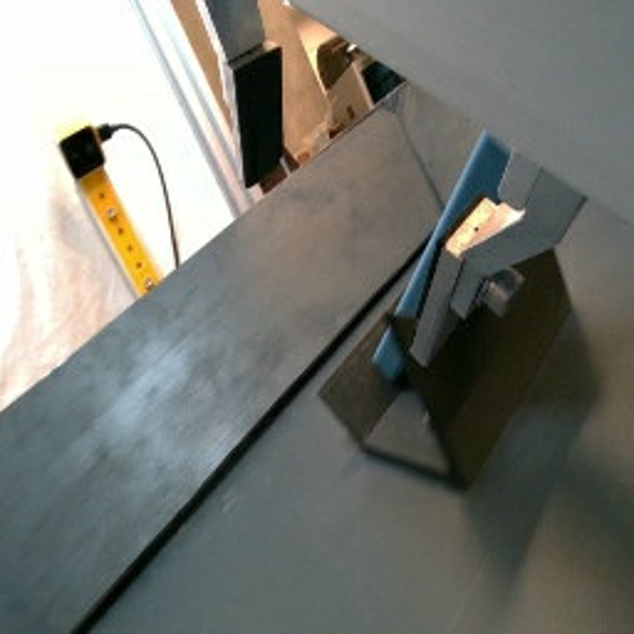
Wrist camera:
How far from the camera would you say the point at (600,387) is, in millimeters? I'd say 176 millimeters.
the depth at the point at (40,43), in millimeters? That's 501 millimeters.
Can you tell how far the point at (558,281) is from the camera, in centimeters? Maybe 22.5 centimeters.
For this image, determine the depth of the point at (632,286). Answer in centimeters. Roughly 21.1 centimeters.
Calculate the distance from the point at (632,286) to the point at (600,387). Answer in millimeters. Close to 67 millimeters.
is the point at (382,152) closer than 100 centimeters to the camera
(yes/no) Yes
